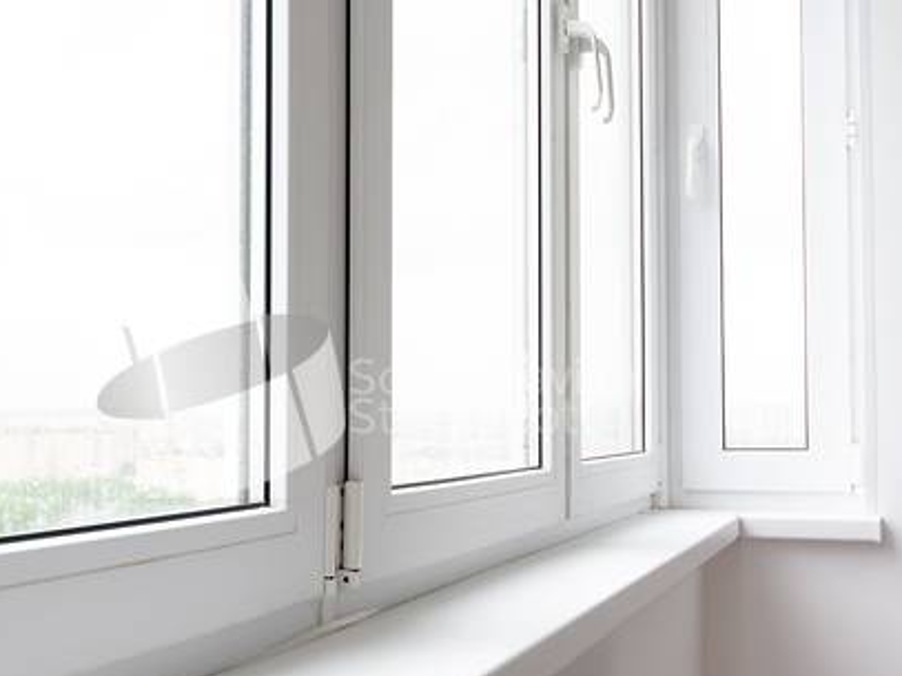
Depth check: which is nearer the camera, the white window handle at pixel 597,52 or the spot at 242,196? The spot at 242,196.
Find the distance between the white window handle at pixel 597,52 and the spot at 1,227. 982 mm.
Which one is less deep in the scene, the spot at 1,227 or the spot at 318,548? The spot at 1,227.
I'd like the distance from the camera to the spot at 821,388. 2060 mm.
